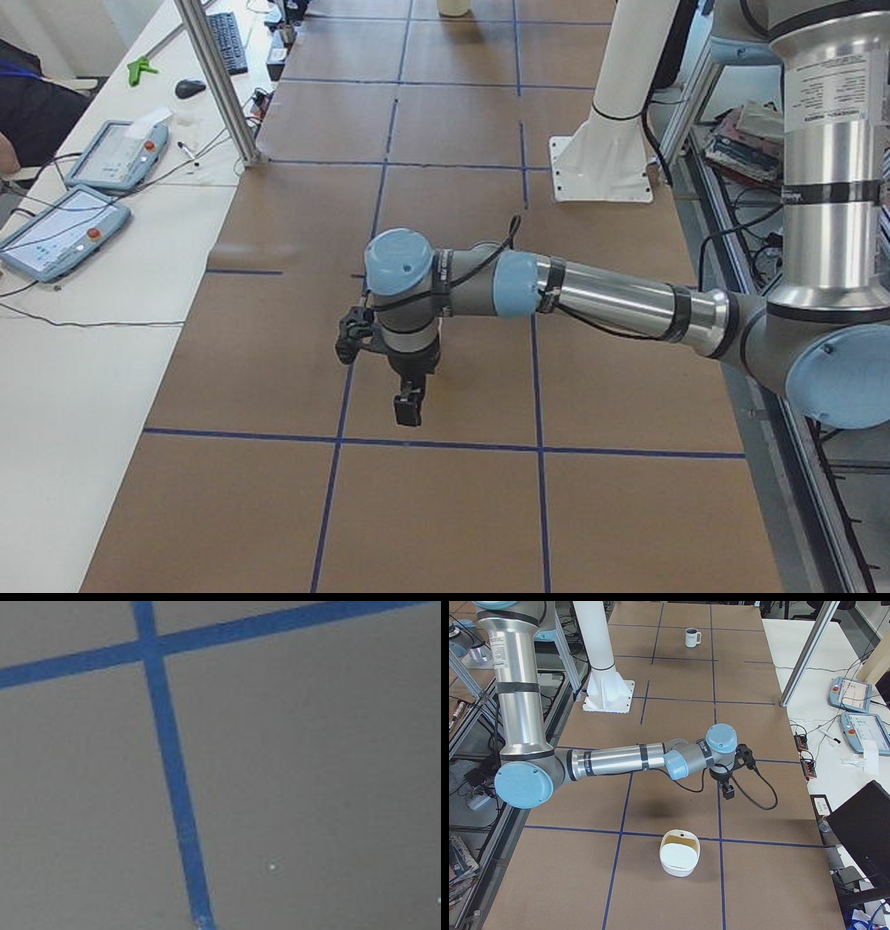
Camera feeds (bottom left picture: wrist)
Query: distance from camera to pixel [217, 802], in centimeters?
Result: Its depth is about 38 cm.
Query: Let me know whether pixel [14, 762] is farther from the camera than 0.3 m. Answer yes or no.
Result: Yes
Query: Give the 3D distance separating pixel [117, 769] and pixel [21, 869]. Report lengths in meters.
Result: Straight line: 0.07 m.
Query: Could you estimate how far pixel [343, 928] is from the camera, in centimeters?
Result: Roughly 38 cm.
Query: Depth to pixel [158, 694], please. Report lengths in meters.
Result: That's 0.38 m.
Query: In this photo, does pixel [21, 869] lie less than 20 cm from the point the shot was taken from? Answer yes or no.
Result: No
